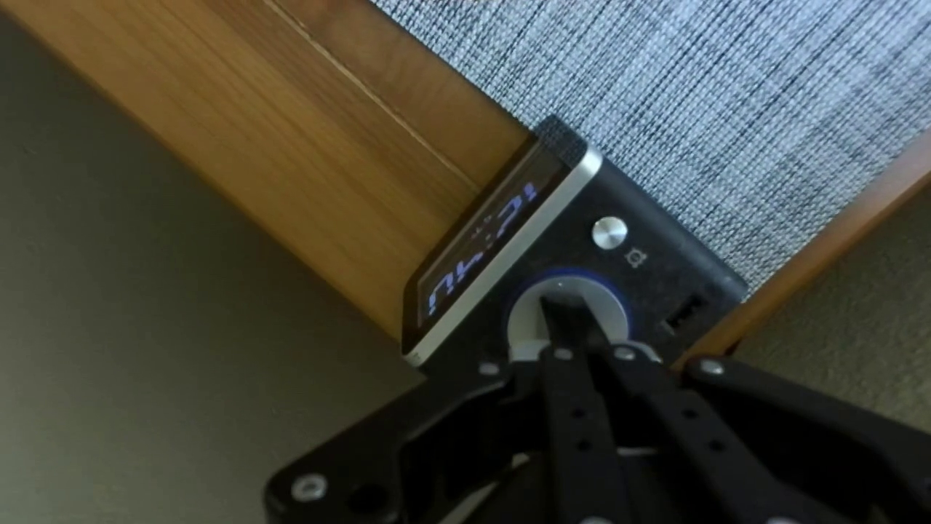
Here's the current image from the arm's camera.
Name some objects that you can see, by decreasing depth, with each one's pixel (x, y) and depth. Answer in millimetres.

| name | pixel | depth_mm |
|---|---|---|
| gray woven placemat | [753, 123] | 211 |
| black digital alarm clock | [559, 218] | 166 |

